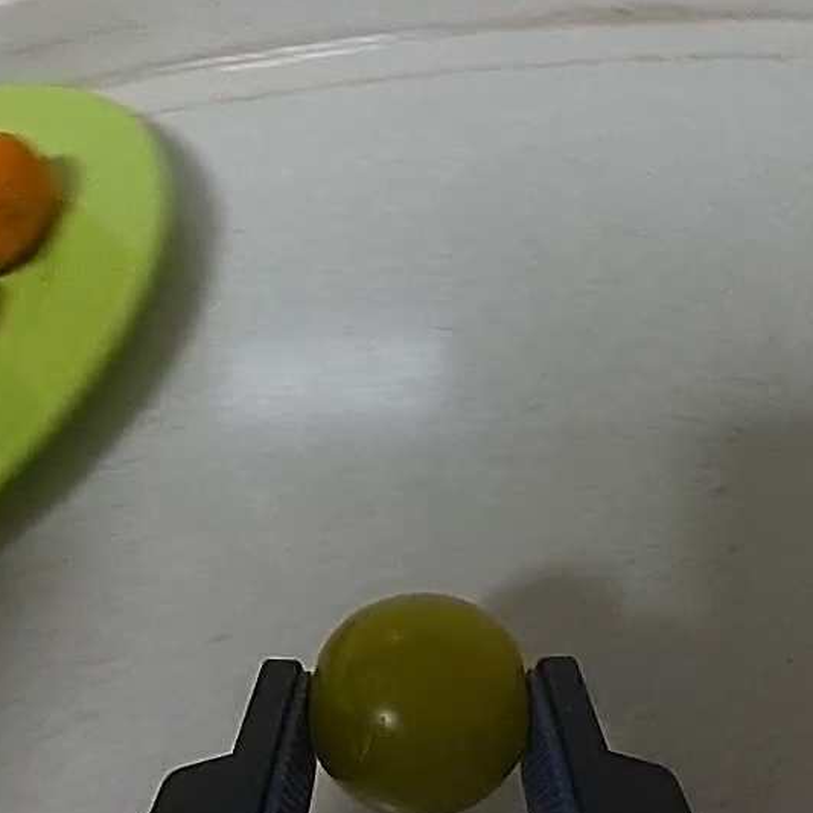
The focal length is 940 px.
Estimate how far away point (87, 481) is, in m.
0.200
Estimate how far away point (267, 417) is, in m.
0.205
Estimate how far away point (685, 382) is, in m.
0.196
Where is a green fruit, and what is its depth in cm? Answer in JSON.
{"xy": [416, 688], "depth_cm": 10.4}
